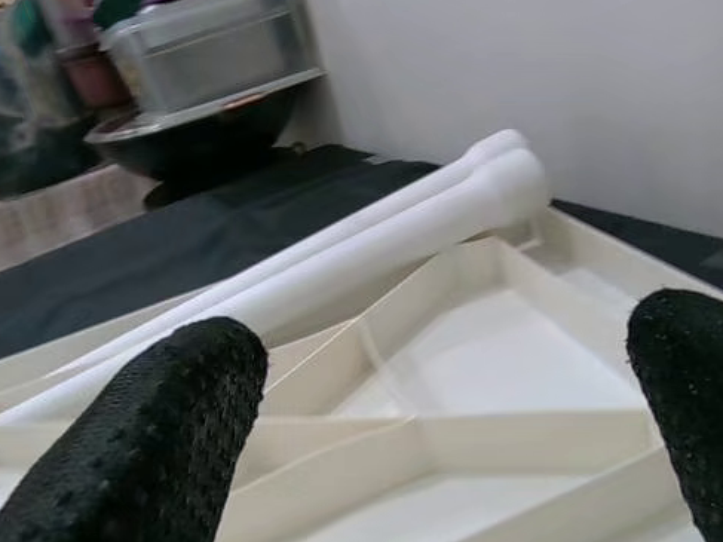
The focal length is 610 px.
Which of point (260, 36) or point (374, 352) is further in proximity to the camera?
point (260, 36)

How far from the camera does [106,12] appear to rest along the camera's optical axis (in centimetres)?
85.7

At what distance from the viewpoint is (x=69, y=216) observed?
1.044 m

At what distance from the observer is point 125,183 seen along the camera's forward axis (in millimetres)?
1069

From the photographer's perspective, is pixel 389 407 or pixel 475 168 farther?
pixel 475 168

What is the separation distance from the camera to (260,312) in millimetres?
377

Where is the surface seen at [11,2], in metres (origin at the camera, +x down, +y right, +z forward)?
(-0.439, -0.571, 1.032)

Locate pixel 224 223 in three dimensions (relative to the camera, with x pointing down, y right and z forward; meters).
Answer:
(-0.053, -0.153, 0.696)

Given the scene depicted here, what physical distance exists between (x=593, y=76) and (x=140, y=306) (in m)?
0.421

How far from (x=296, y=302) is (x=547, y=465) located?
0.191 meters

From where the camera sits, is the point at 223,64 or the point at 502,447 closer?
the point at 502,447

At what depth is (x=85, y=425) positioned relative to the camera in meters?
0.070

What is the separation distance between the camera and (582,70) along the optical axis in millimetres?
474

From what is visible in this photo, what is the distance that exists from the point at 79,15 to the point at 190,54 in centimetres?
32.8

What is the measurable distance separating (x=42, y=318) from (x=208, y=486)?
0.558 metres

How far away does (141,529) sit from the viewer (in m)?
0.065

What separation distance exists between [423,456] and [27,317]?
47.2cm

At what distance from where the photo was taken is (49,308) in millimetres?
586

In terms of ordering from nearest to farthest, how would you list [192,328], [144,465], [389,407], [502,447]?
[144,465]
[192,328]
[502,447]
[389,407]

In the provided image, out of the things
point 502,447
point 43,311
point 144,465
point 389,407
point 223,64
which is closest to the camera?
point 144,465

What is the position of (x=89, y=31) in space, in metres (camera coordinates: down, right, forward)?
(-0.401, -0.455, 1.052)

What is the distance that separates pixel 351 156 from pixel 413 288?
0.480 metres

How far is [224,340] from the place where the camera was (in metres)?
0.090
